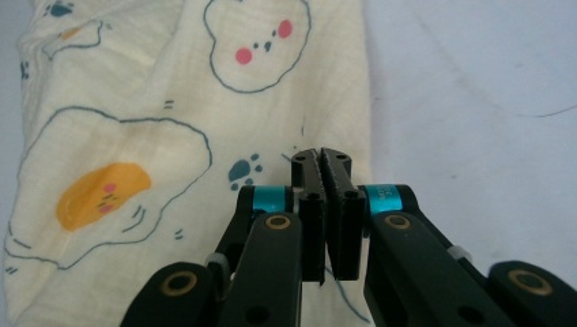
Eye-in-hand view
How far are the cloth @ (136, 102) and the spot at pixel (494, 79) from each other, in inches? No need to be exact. 7 inches
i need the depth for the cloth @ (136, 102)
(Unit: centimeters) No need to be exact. 16 centimeters
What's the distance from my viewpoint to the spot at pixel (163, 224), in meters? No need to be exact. 0.13 meters
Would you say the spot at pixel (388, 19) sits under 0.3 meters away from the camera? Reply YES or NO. YES
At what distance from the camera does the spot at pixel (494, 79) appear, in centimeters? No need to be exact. 14 centimeters
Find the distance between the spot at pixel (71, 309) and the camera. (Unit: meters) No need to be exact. 0.11 meters
